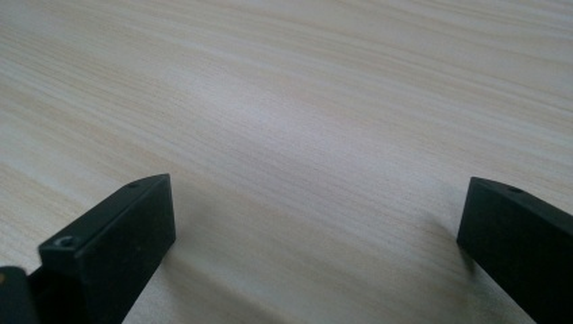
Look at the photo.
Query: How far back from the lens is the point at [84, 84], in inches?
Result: 5.1
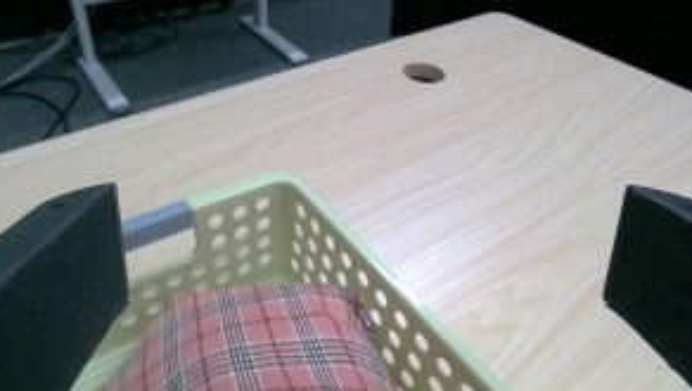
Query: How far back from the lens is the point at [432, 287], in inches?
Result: 14.4
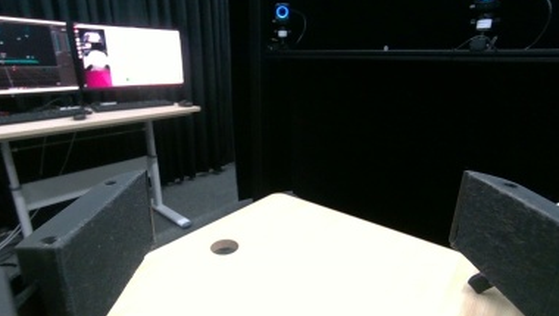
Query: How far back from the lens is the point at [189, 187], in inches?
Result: 101.0
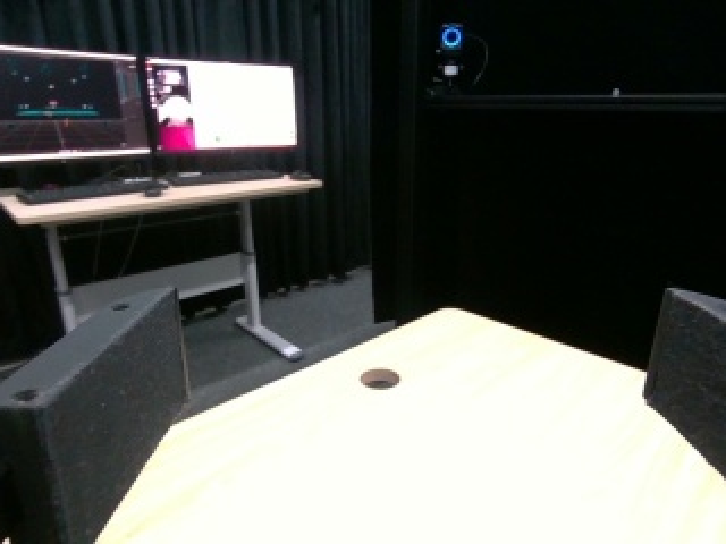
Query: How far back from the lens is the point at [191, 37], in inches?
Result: 85.3
